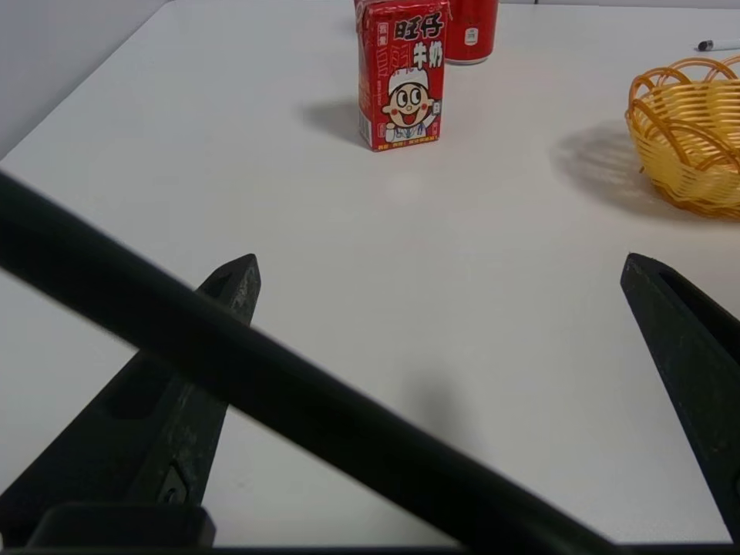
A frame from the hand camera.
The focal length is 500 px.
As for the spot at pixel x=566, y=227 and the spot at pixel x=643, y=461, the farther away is the spot at pixel x=566, y=227.
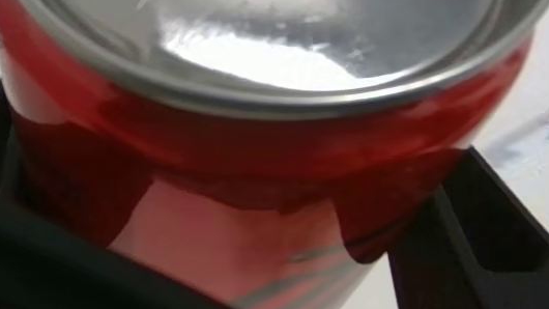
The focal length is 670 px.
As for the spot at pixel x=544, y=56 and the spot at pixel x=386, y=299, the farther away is the spot at pixel x=544, y=56.
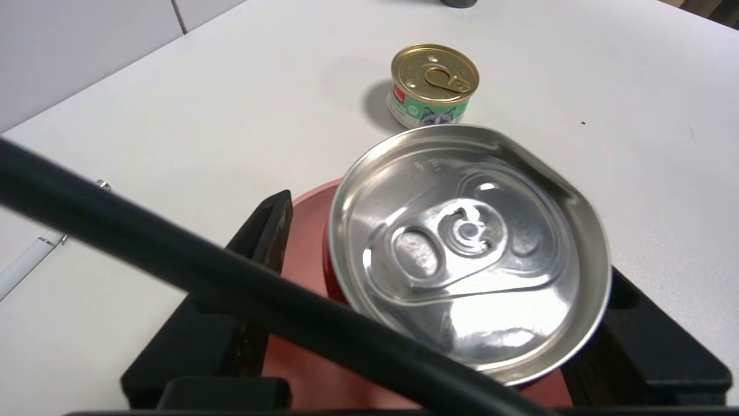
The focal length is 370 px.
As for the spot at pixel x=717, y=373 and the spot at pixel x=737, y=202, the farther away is the spot at pixel x=737, y=202.
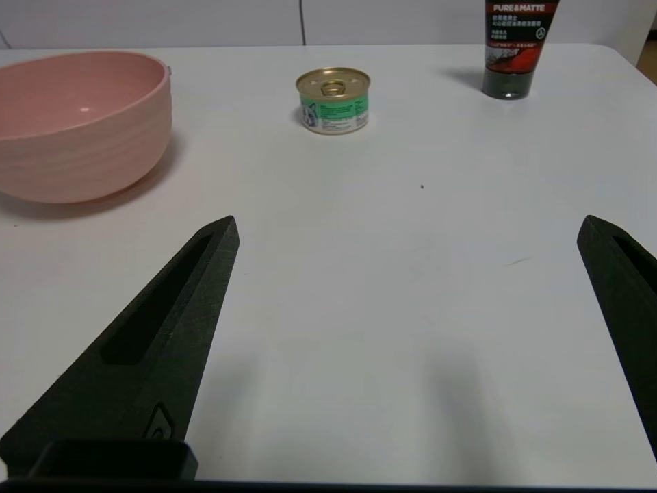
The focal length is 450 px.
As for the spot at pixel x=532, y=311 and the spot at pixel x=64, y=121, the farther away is the spot at pixel x=64, y=121.
